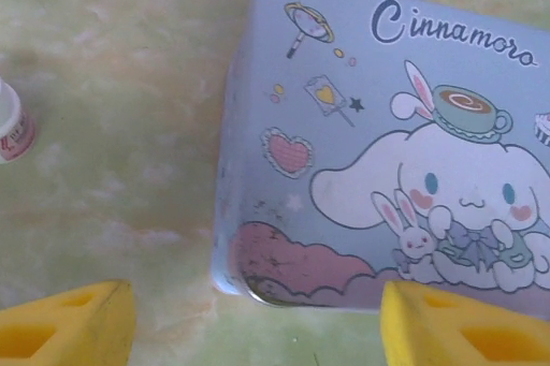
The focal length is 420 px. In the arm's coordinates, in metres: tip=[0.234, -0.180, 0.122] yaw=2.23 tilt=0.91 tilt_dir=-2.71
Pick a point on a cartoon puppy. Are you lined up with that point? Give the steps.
Cartoon puppy: at (403, 144)
Where the gripper would land if lowered straight down: (220, 283)
Error right in the picture ≈ 0.066 m
Error up in the picture ≈ 0.050 m
Picture right, in the arm's axes = (cos(yaw), sin(yaw)) = (cos(2.23), sin(2.23)) = (-0.612, 0.790)
Picture up, in the arm's axes = (-sin(yaw), cos(yaw)) = (-0.790, -0.612)
Move = error right × picture right + error up × picture up = 0.066 × (-0.612, 0.790) + 0.050 × (-0.790, -0.612) = (-0.080, 0.022) m
New position = tip + move = (0.234, -0.180) + (-0.080, 0.022) = (0.154, -0.158) m
Length of the move = √((-0.080)² + 0.022²) = 0.083 m
Lined up (within 0.02 m)? 0.083 ≥ 0.02, so no
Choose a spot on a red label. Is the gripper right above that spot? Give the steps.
Red label: at (10, 142)
Where the gripper would land if lowered straight down: (220, 283)
Error right in the picture ≈ -0.082 m
Error up in the picture ≈ 0.054 m
Picture right, in the arm's axes = (cos(yaw), sin(yaw)) = (cos(2.23), sin(2.23)) = (-0.612, 0.790)
Picture up, in the arm's axes = (-sin(yaw), cos(yaw)) = (-0.790, -0.612)
Move = error right × picture right + error up × picture up = -0.082 × (-0.612, 0.790) + 0.054 × (-0.790, -0.612) = (0.008, -0.098) m
New position = tip + move = (0.234, -0.180) + (0.008, -0.098) = (0.242, -0.278) m
Length of the move = √(0.008² + (-0.098)²) = 0.098 m
Lined up (within 0.02 m)? 0.098 ≥ 0.02, so no
